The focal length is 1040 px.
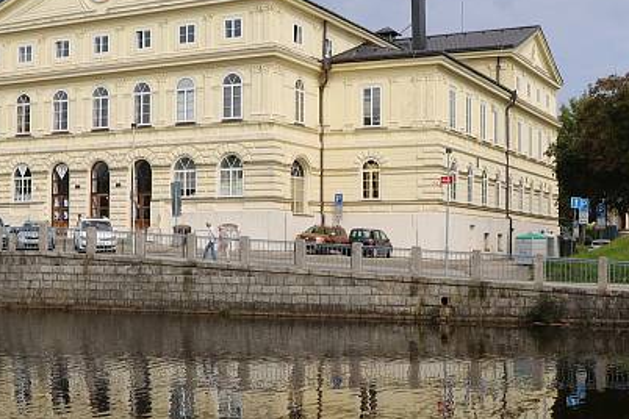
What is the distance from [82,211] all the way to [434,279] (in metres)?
26.5

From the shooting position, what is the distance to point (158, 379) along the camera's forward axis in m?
19.9

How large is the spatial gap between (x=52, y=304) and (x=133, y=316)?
420 centimetres

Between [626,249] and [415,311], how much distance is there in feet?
38.5

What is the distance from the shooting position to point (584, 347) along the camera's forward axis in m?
27.0

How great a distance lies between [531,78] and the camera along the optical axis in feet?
221

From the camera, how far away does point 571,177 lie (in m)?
63.3

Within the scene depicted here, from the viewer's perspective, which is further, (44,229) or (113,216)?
(113,216)

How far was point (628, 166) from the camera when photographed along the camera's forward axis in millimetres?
57591

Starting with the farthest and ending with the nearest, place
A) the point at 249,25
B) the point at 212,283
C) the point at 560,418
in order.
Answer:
the point at 249,25 > the point at 212,283 > the point at 560,418

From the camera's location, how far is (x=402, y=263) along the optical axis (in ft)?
113

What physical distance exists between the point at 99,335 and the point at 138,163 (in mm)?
25484

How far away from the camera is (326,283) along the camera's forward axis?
34.5m

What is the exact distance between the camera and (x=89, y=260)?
37.8 metres

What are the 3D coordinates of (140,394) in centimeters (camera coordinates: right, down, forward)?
(-303, 322, 1779)

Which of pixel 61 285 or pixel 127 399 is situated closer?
pixel 127 399

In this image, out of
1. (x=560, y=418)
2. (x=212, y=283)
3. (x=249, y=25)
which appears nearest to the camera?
(x=560, y=418)

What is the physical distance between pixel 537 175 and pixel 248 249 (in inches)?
1450

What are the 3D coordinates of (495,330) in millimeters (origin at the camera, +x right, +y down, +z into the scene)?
(5451, 3669, 31465)

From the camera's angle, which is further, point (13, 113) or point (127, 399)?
point (13, 113)

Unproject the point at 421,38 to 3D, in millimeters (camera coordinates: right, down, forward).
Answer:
(5881, -9420, 58212)

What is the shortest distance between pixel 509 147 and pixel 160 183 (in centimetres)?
2187

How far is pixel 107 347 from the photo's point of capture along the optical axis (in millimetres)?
25589
